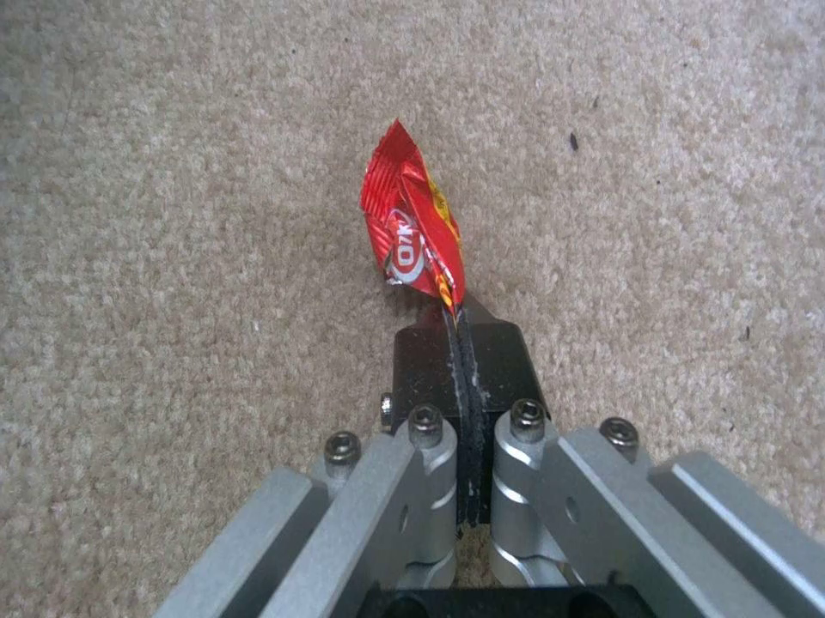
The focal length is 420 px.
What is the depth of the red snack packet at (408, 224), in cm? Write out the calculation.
Actual size ≈ 2.3 cm
Opposite edges: (371, 242), (447, 207)
Size in the image = √((447 − 371)² + (242 − 207)²) = 84 px
Distance from the camera = focal length × actual size / size in the image = 420 × 2.3 / 84 = 11.5 cm
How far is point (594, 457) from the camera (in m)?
0.075
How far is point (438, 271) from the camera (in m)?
0.116
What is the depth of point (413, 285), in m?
0.118
